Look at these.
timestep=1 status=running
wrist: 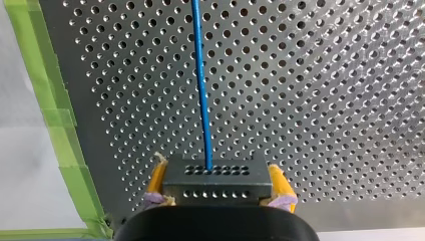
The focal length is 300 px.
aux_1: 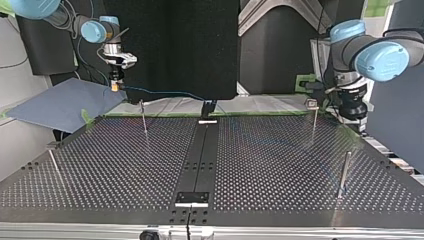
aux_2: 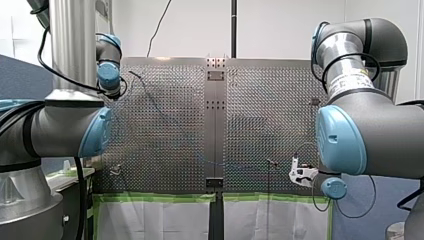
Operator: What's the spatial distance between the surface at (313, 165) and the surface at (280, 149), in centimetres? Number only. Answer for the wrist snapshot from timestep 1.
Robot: 5.3
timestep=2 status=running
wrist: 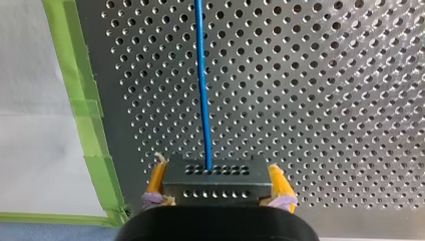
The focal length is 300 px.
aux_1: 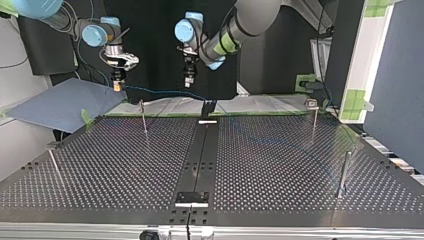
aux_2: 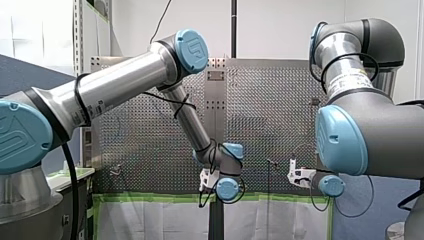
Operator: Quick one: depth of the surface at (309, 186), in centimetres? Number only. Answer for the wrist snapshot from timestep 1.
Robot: 43.4
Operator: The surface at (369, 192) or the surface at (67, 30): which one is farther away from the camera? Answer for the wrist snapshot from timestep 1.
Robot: surface at (369, 192)
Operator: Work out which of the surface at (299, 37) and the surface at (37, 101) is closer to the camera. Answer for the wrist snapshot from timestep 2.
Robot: surface at (299, 37)
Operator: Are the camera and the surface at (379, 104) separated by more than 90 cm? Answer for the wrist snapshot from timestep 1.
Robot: No
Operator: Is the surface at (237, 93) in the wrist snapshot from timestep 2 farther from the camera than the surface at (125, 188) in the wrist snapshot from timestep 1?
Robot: No
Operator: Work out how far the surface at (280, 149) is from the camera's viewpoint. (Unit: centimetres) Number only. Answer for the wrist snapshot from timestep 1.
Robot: 40.7
